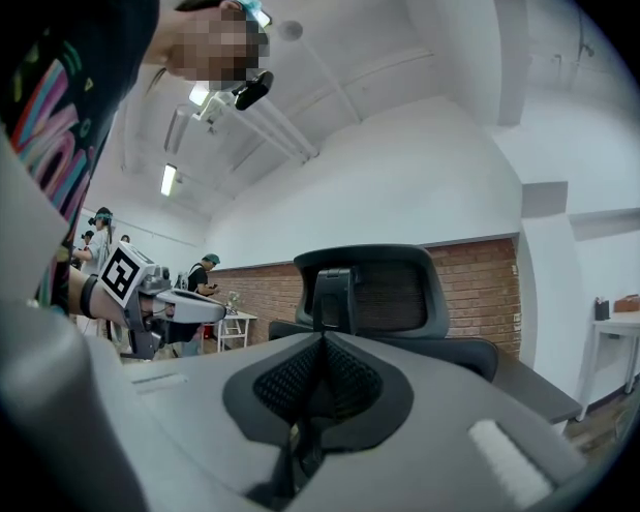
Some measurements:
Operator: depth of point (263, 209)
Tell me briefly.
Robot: Point (263, 209) sits about 7.5 feet away.
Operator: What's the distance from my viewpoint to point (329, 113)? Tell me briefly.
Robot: It's about 4.8 feet away.
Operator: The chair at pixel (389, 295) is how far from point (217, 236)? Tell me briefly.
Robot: 13.4 feet or so.
